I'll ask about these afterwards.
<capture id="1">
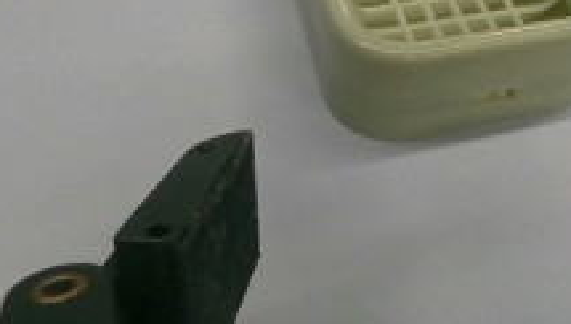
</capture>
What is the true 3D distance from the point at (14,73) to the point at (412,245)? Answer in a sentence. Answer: The distance of the point at (14,73) from the point at (412,245) is about 13.3 cm.
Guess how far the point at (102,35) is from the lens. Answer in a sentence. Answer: The point at (102,35) is at a depth of 19.6 cm.
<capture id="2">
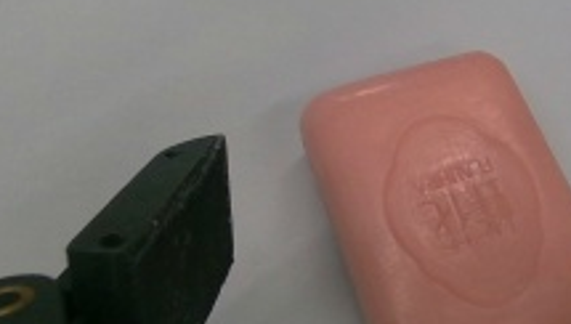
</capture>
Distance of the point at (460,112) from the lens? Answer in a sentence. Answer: The z-distance from the camera to the point at (460,112) is 12.9 cm.
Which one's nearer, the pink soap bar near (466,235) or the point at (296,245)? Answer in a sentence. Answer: Out of the pink soap bar near (466,235) and the point at (296,245), closest to the camera is the pink soap bar near (466,235).
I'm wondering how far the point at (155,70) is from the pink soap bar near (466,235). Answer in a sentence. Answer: The pink soap bar near (466,235) and the point at (155,70) are 10.3 cm apart.
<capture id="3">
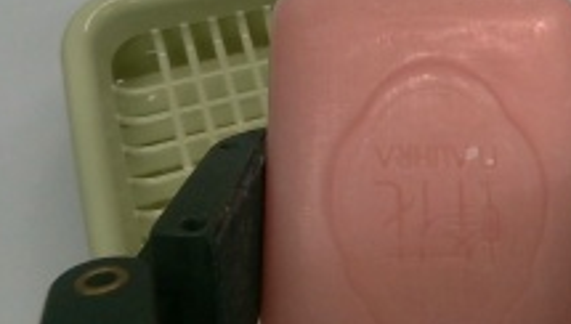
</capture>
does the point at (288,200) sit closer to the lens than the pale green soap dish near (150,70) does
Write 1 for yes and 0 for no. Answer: 1
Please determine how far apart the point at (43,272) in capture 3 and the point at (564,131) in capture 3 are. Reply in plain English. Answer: Straight-line distance, the point at (43,272) in capture 3 to the point at (564,131) in capture 3: 15.2 cm.
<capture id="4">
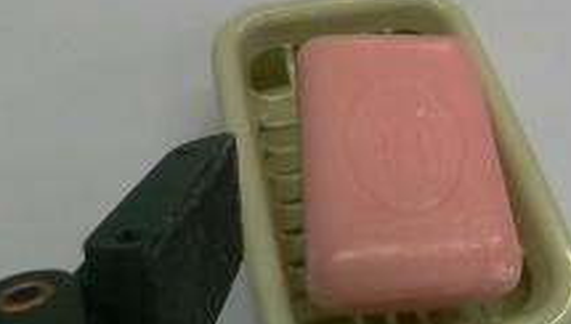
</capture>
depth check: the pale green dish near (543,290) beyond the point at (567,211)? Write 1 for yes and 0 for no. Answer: 0
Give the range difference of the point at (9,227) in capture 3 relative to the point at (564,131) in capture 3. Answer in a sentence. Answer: The range offset of the point at (9,227) in capture 3 beyond the point at (564,131) in capture 3 is 10.5 cm.
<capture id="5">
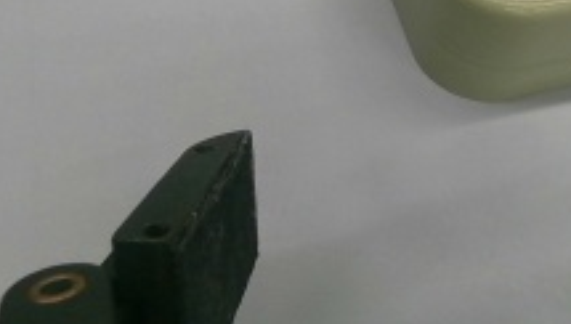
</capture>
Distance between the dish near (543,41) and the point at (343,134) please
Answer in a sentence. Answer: The actual distance between the dish near (543,41) and the point at (343,134) is close to 5.5 cm.
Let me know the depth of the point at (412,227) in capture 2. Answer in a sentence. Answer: The depth at the point at (412,227) in capture 2 is 11.9 cm.
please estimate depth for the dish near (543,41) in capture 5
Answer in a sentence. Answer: The range from the camera to the dish near (543,41) in capture 5 is 13.3 cm.
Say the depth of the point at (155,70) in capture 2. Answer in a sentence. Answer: Relative to the camera, the point at (155,70) in capture 2 sits at a depth of 17.4 cm.
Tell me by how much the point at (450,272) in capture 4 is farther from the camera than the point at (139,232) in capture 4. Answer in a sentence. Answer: Compared with the point at (139,232) in capture 4, the point at (450,272) in capture 4 is farther from the lens by 5.8 cm.
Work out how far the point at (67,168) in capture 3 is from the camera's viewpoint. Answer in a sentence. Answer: The distance from the camera to the point at (67,168) in capture 3 is 18.9 cm.
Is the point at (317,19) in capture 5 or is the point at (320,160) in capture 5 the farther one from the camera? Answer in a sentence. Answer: Of the pair the point at (317,19) in capture 5 and the point at (320,160) in capture 5, the one farther out is the point at (317,19) in capture 5.
